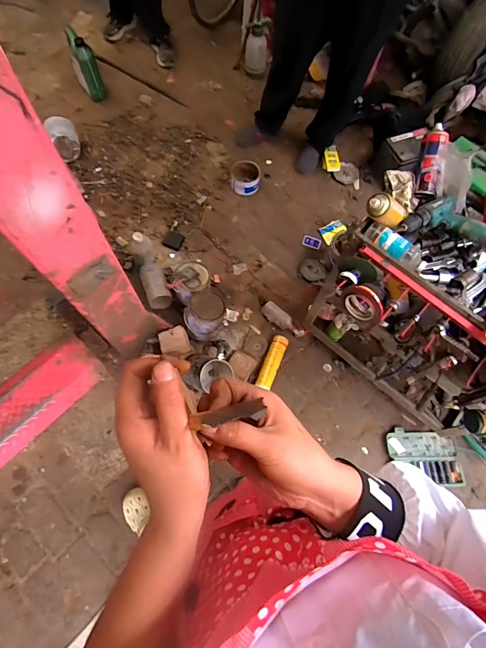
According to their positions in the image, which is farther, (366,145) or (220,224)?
(366,145)

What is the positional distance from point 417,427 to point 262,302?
0.84 m

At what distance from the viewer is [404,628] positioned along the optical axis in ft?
0.69

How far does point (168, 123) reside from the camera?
203.4 centimetres

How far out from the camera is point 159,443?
0.831 feet

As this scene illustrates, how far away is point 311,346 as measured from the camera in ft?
5.23

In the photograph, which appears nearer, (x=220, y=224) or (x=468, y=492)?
(x=468, y=492)

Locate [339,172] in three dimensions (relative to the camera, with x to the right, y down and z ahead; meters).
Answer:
(0.521, -0.819, 1.922)

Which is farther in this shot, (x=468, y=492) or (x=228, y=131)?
(x=228, y=131)

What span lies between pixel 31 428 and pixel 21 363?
12.02 inches

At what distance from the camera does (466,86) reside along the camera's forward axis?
164.6 centimetres

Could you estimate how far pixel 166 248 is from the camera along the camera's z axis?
5.768ft

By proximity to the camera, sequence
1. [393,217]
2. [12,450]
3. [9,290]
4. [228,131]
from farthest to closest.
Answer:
[228,131], [9,290], [12,450], [393,217]

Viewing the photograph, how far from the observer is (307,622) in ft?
0.80

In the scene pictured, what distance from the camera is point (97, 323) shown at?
3.877ft

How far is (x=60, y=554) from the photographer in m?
1.27

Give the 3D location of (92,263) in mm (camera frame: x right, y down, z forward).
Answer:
(-407, -162, 958)

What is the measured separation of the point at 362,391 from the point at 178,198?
4.249 ft

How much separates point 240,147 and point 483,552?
2032 millimetres

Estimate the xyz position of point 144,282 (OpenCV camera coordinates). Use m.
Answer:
(-0.430, -0.182, 1.549)

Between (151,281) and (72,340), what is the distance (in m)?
0.42

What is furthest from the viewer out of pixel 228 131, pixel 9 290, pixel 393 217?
pixel 228 131

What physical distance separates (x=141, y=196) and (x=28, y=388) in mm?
1119
